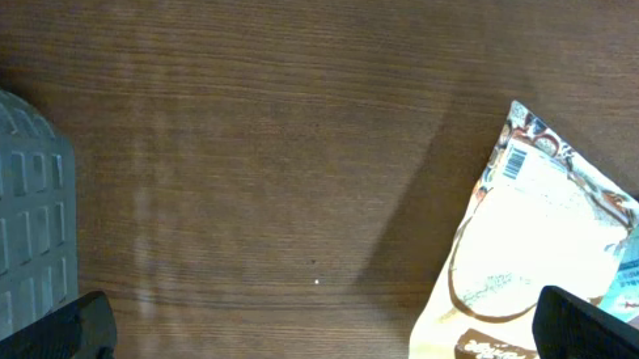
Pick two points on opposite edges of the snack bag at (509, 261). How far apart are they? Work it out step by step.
Actual size: about 11.5 cm
Endpoints: (456, 237), (593, 299)
Size in the image = sqrt((593 - 456)^2 + (299 - 237)^2) = 150 px
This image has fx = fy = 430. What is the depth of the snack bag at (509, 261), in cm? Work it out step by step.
Distance = focal length * actual size / size in the image = 430 * 11.5 / 150 = 33.0 cm
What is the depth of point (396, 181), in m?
0.34
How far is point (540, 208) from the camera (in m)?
0.32
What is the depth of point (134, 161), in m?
0.32
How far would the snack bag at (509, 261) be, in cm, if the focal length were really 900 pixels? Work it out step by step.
Distance = focal length * actual size / size in the image = 900 * 11.5 / 150 = 69.0 cm
